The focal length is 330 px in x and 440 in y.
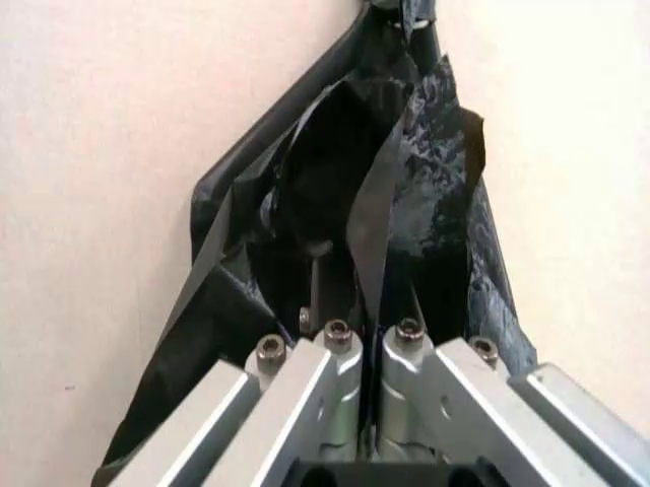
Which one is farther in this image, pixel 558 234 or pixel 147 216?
pixel 558 234

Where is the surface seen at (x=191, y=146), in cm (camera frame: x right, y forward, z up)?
(-9.9, 25.0, 5.7)

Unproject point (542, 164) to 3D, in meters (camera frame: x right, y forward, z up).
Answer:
(0.232, 0.342, 0.063)

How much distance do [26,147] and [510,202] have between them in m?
0.422

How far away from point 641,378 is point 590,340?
15.1cm

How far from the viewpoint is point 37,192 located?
0.768 feet

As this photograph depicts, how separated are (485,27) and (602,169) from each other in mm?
207

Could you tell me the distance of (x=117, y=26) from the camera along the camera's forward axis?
0.709 ft

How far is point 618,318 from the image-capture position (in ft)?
1.485

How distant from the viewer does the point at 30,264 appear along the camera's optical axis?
9.80 inches

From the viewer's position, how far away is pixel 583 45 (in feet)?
1.009

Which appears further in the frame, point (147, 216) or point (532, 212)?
point (532, 212)

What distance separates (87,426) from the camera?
1.007 feet

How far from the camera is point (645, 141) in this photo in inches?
14.34

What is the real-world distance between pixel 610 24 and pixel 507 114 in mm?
113

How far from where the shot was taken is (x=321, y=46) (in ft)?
0.824

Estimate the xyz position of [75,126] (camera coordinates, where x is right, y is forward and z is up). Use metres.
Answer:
(-0.171, 0.227, 0.062)

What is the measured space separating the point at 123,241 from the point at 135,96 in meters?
0.087

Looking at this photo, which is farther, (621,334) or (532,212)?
(621,334)

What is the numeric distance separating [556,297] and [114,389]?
501mm

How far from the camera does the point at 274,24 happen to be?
0.780 feet

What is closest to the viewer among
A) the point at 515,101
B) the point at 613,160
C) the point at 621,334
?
the point at 515,101

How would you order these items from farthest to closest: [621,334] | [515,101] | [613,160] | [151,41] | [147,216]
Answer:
[621,334], [613,160], [515,101], [147,216], [151,41]
